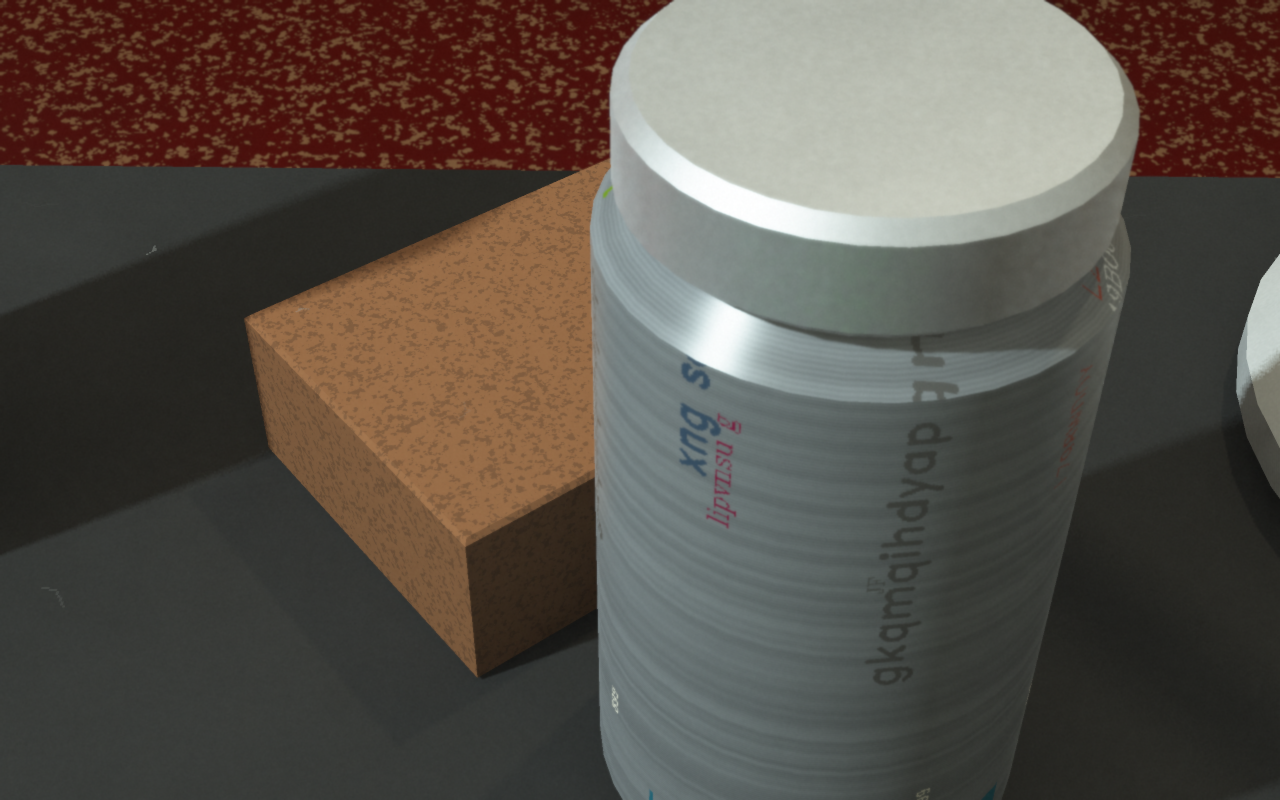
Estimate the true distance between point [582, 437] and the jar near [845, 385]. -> 0.099m
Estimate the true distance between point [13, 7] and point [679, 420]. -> 2.161m
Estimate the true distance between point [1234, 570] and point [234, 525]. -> 0.171m
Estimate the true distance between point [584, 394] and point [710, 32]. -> 0.096m
